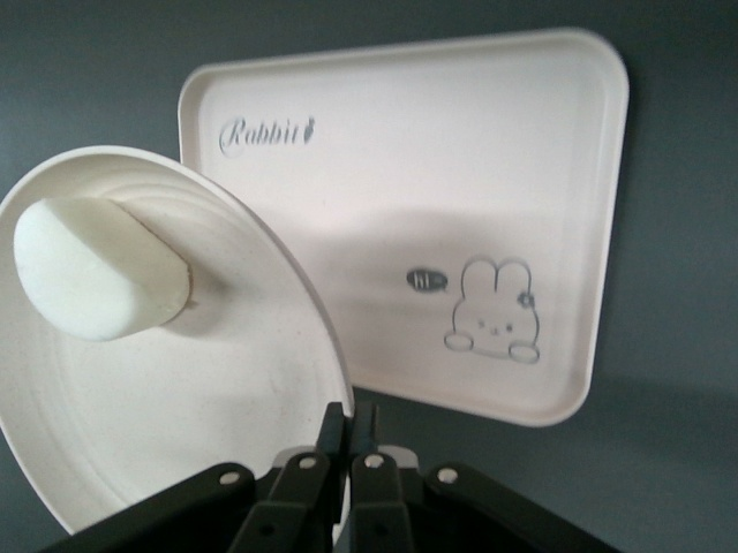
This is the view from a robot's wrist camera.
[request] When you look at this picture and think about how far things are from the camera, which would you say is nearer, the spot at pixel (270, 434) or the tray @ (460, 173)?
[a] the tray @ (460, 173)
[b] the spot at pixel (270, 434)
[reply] [b]
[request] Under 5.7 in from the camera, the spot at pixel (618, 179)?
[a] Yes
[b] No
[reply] [b]
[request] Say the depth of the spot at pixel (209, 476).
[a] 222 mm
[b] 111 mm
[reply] [b]
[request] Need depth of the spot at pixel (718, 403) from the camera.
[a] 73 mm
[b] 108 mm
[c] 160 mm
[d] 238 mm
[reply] [d]
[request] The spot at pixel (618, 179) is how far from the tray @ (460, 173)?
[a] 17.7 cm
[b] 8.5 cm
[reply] [b]
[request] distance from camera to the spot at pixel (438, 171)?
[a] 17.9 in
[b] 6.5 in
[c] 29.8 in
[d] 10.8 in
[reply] [d]
